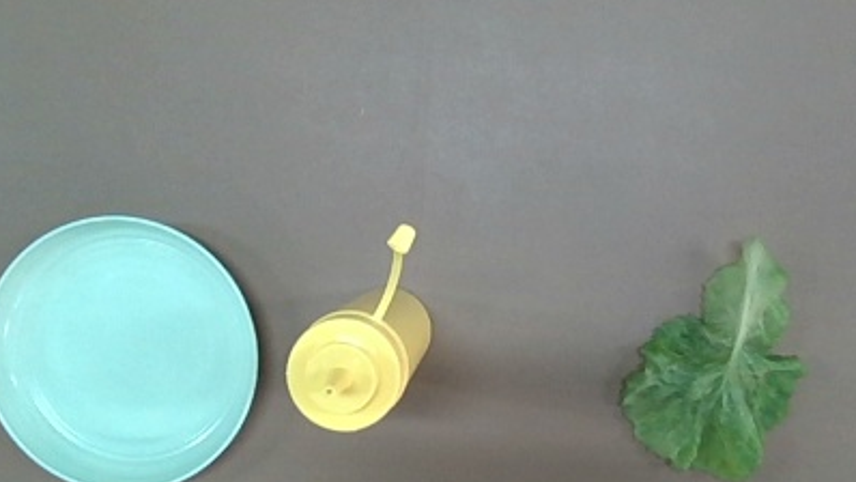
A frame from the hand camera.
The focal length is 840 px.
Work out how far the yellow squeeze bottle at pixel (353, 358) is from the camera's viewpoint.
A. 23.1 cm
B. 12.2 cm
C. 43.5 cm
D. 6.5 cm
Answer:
C. 43.5 cm
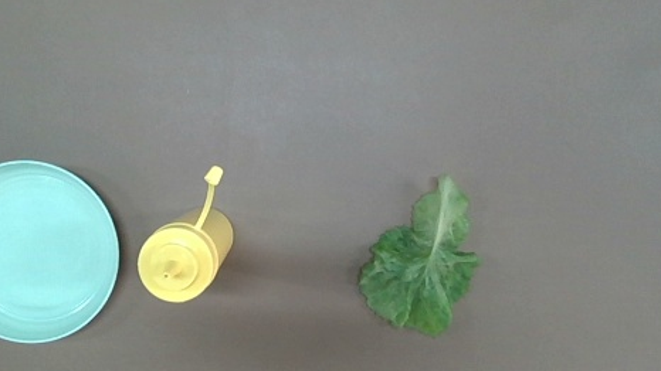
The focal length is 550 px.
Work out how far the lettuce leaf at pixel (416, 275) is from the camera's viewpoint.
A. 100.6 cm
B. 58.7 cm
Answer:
B. 58.7 cm
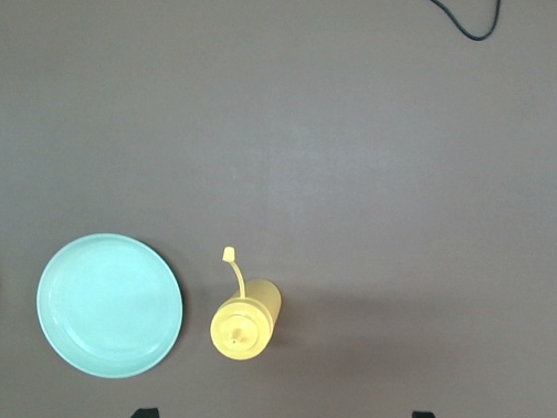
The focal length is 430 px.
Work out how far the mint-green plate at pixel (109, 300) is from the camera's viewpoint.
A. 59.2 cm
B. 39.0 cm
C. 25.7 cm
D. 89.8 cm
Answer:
A. 59.2 cm
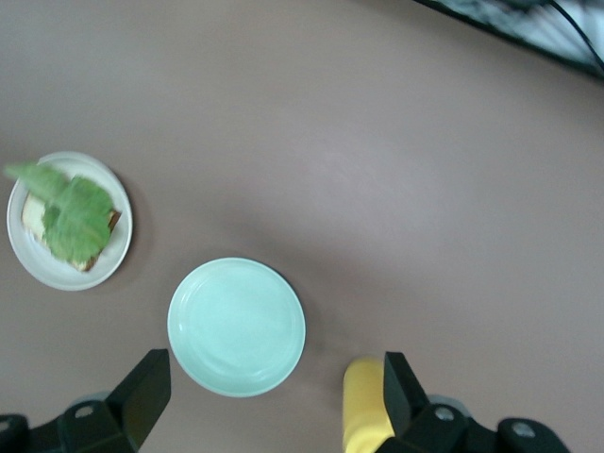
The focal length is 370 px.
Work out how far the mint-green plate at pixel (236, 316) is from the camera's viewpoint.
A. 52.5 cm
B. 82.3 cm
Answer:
A. 52.5 cm
